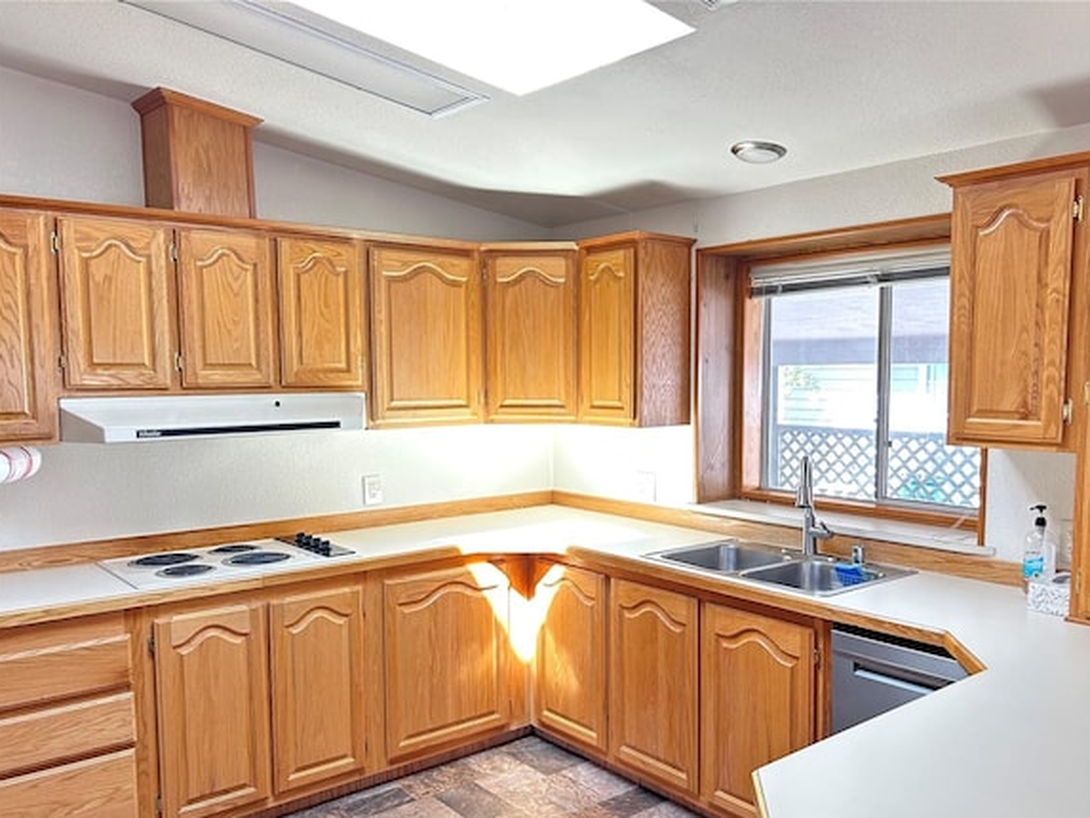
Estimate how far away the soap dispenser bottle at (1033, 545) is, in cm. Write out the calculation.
Endpoints: (1035, 504), (1034, 580)
Real size ≈ 22.0 cm
Size in the image = √((1035 − 1034)² + (580 − 504)²) = 76 px
Focal length ≈ 860 px
Distance from the camera = focal length × real size ÷ size in the image = 860 × 22.0 ÷ 76 = 248.9 cm
